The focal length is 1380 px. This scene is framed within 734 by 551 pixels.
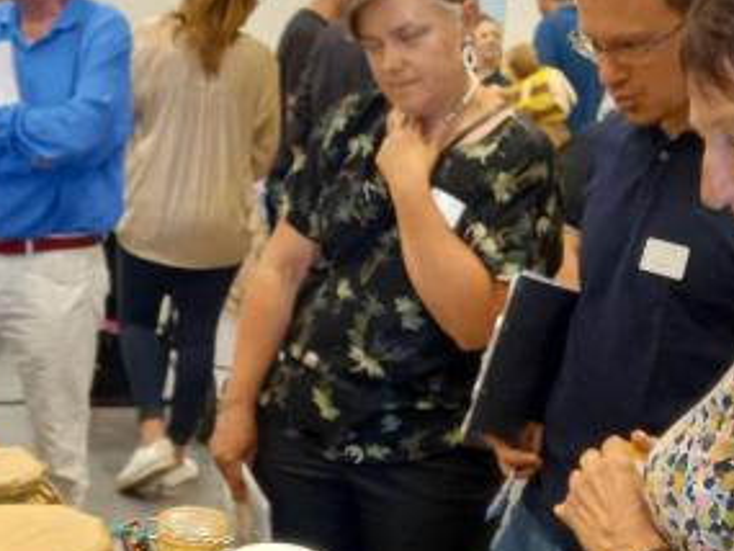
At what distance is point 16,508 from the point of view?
1.00 metres

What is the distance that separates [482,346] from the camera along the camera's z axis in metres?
1.77

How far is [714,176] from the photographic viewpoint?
996mm

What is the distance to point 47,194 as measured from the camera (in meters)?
2.79

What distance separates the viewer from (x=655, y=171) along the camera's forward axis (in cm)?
150

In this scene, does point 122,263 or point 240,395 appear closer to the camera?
point 240,395

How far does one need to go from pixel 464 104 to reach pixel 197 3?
2.08m

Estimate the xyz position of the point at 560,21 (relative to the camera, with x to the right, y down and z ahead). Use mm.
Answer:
(765, -1006, 5459)

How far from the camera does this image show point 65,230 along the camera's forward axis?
2838 millimetres

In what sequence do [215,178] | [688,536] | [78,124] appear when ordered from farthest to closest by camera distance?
1. [215,178]
2. [78,124]
3. [688,536]

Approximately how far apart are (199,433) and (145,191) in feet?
3.14

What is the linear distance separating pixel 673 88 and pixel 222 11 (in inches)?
95.4

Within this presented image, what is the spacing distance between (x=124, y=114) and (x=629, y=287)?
63.0 inches

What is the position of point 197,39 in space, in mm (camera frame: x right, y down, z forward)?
(-460, -638, 3711)

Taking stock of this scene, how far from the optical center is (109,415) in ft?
14.6

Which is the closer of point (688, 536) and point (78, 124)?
point (688, 536)

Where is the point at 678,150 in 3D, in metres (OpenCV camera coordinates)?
(0.33, -0.13, 1.49)

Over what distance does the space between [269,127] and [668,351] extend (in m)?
2.59

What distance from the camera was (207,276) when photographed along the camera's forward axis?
3.81 meters

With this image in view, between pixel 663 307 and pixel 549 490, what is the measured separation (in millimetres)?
268

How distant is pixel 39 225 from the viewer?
2802 millimetres

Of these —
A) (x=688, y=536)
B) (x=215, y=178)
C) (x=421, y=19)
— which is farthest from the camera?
(x=215, y=178)

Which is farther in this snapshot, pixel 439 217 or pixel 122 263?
pixel 122 263
